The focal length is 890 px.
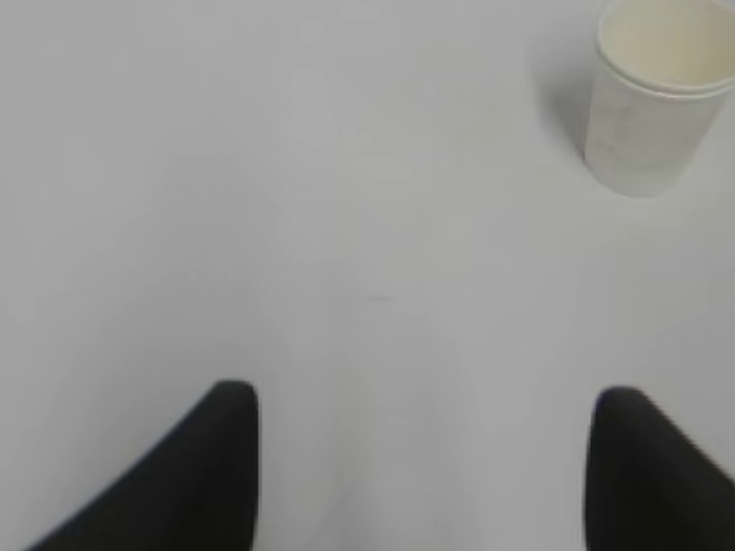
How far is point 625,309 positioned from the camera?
0.40 metres

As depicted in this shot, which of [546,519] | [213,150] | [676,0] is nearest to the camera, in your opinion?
[546,519]

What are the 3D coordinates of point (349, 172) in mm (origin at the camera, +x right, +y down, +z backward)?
(-9, -53, -451)

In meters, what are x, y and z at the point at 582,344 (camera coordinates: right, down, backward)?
(0.095, 0.030, -0.392)

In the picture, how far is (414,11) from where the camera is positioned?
0.53 metres

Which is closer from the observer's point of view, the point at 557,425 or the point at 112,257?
the point at 557,425

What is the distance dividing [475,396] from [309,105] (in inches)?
7.54

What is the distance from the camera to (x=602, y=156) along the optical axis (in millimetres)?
430

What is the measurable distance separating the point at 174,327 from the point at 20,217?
10.2 centimetres

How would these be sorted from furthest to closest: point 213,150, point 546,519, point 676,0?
point 213,150 → point 676,0 → point 546,519

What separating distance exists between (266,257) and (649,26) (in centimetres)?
21.5

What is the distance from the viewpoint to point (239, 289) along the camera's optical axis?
41.1 cm

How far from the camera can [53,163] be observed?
45.7 centimetres

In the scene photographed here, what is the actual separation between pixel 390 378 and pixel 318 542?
73 mm

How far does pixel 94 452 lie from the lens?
1.208 feet

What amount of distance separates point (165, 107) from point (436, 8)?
17.4 cm

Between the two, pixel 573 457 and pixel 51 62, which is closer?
pixel 573 457

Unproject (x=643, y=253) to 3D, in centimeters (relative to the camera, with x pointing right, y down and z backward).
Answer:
(13.2, -1.0, -42.0)

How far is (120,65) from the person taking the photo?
49.8 centimetres

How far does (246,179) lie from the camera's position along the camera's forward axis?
450 mm

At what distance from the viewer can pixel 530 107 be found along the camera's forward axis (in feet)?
1.57

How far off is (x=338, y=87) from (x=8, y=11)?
20.4cm
